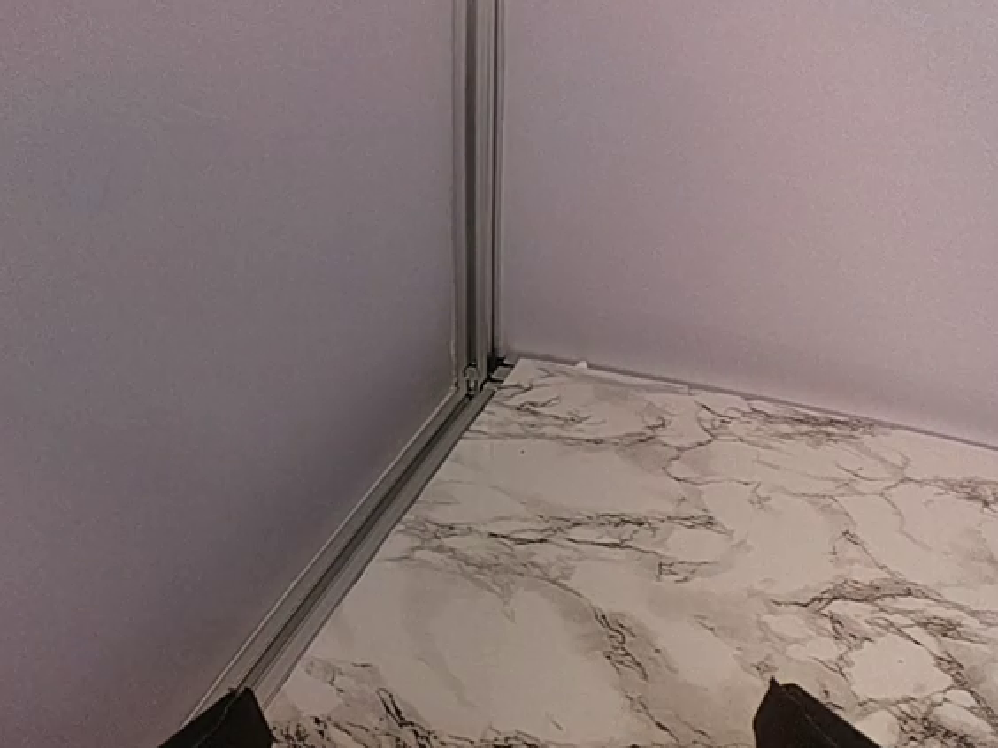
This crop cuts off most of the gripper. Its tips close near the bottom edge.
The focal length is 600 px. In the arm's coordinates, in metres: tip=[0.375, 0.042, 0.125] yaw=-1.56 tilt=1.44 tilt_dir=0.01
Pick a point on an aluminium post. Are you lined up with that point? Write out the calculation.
Aluminium post: at (480, 181)
Going straight down, the gripper lands: below the picture
Error right in the picture ≈ -0.023 m
Error up in the picture ≈ 0.437 m
Picture right, in the arm's axes = (cos(yaw), sin(yaw)) = (cos(-1.56), sin(-1.56)) = (0.011, -1.000)
Picture up, in the arm's axes = (-sin(yaw), cos(yaw)) = (1.000, 0.011)
Move = error right * picture right + error up * picture up = -0.023 * (0.011, -1.000) + 0.437 * (1.000, 0.011) = (0.437, 0.028) m
Goal = tip + move = (0.375, 0.042) + (0.437, 0.028) = (0.812, 0.070) m
Length of the move = sqrt(0.437^2 + 0.028^2) = 0.438 m
Lined up (within 0.02 m)? 0.438 >= 0.02, so no
